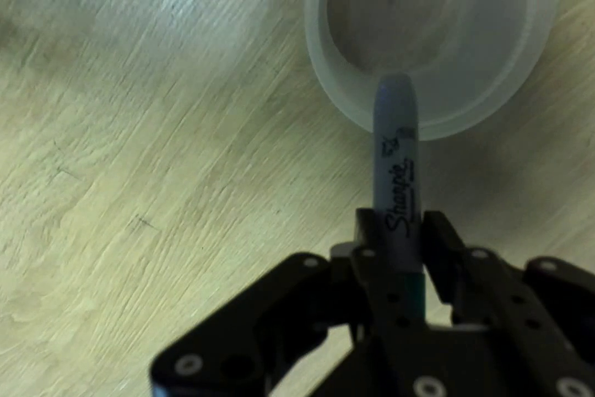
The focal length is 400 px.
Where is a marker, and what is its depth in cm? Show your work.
Position in the image: (395, 119)
Endpoints: (373, 196), (418, 194)
Apparent size = √((418 − 373)² + (196 − 194)²) = 45 px
Real size ≈ 1.9 cm
Depth = focal length × real size / apparent size = 400 × 1.9 / 45 = 16.9 cm
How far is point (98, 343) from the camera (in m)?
0.363
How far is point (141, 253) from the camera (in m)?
0.321
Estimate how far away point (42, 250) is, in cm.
31.2
